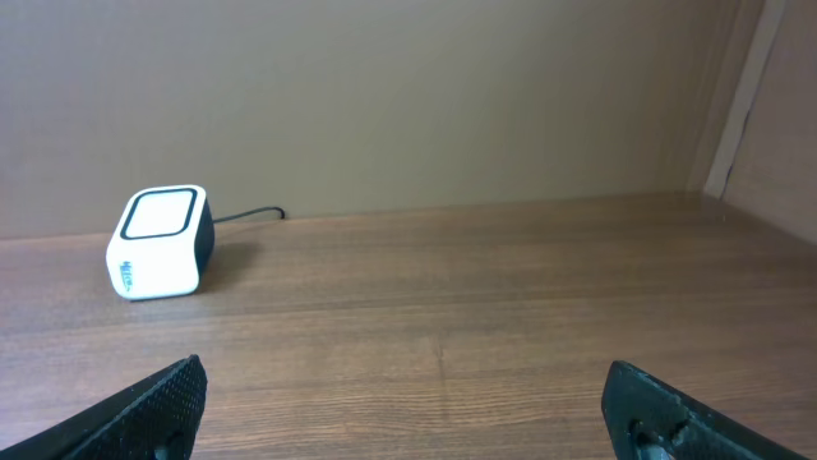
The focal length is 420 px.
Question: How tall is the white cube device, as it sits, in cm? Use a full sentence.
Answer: The white cube device rises 8.6 cm from the tabletop.

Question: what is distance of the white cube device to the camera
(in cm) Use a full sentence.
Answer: The camera is separated from the white cube device by 43.2 cm.

